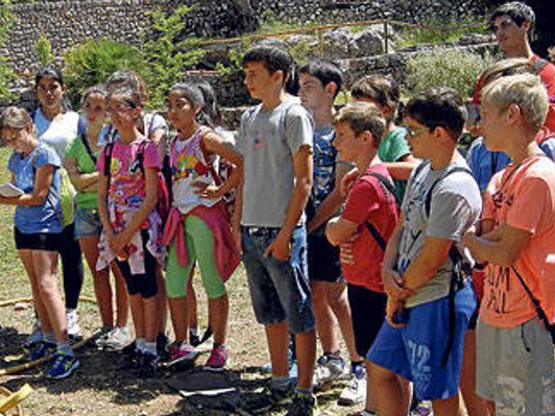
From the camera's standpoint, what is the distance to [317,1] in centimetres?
3065

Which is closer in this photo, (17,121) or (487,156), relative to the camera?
(487,156)

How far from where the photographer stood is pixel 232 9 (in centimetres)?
2999

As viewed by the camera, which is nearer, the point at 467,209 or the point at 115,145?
the point at 467,209

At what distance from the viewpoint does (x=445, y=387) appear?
151 inches

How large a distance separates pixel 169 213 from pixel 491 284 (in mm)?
2781

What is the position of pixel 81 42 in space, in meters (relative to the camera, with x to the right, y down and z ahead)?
(-5.84, -4.96, 26.70)

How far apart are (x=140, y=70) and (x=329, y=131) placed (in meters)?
14.8

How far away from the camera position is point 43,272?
619 cm

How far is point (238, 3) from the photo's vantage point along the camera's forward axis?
98.2 ft

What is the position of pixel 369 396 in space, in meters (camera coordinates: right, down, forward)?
(0.48, 0.99, 4.80)

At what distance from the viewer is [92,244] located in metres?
6.53

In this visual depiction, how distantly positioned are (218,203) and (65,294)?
5.75 ft

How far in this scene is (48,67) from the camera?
6.87m

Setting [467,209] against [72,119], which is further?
[72,119]

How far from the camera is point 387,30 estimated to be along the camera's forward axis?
23.0m

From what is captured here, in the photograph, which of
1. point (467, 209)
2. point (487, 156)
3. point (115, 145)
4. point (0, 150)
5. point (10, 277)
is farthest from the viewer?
point (0, 150)

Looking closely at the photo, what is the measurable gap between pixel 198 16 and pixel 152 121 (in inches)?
943

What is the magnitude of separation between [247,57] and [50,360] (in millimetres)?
2751

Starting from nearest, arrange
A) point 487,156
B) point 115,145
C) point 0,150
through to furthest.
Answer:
point 487,156, point 115,145, point 0,150

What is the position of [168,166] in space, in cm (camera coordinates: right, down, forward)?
(-73, -28, 604)

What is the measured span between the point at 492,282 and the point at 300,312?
149 cm

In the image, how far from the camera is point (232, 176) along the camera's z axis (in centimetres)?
567
